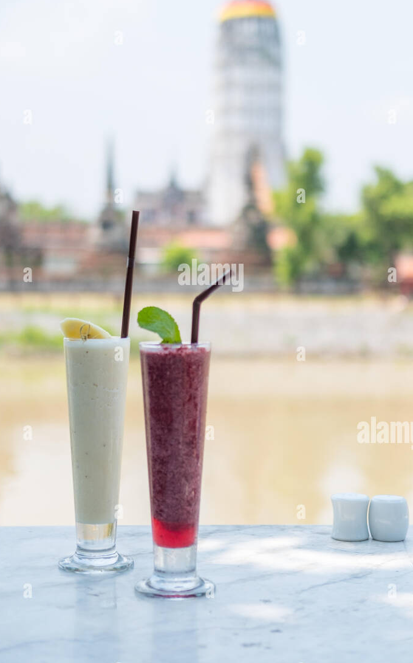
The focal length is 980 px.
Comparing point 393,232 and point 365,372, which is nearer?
point 365,372

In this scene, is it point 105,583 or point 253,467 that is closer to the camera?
point 105,583

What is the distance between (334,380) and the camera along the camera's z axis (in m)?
14.8

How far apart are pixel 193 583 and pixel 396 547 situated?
0.31 m

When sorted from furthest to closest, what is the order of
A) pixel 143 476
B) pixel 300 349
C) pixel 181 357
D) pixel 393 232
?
pixel 393 232
pixel 300 349
pixel 143 476
pixel 181 357

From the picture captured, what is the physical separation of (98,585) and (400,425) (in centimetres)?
1242

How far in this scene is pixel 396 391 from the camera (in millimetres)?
14080

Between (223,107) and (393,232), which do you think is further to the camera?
(223,107)

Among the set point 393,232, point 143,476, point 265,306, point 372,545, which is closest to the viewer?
point 372,545

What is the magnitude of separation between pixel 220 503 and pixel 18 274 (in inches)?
476

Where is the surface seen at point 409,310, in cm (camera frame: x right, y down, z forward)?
(361, -38, 1745)

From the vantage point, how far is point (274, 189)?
26.9 metres

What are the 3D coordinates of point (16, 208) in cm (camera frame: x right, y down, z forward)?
(-416, -270, 2145)

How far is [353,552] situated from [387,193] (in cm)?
2324

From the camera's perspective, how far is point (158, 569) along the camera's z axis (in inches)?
39.9

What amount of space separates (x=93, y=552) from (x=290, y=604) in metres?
0.24

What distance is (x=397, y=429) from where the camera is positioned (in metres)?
12.9

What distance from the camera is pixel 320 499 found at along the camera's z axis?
27.5 ft

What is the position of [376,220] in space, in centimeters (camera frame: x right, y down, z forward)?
(408, -265, 2348)

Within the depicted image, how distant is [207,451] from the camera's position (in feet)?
35.7

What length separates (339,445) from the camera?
10909 mm

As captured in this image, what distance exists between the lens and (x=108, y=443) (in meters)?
1.10

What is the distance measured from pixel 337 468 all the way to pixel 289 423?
2328mm
